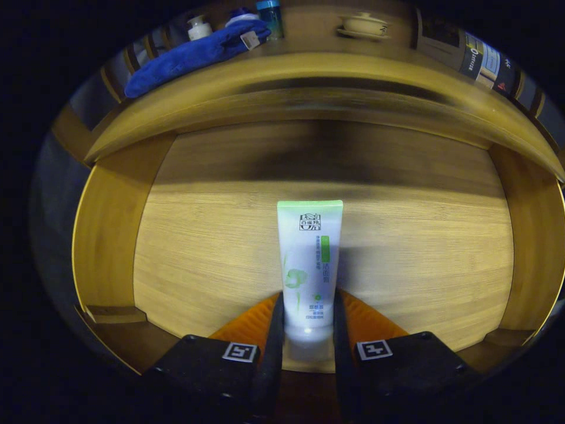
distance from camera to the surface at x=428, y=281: 12.4 cm
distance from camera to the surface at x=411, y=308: 12.1 cm
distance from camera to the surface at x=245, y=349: 6.4 cm
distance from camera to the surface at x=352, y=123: 18.0 cm
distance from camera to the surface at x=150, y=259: 18.2 cm
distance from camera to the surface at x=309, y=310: 11.2 cm
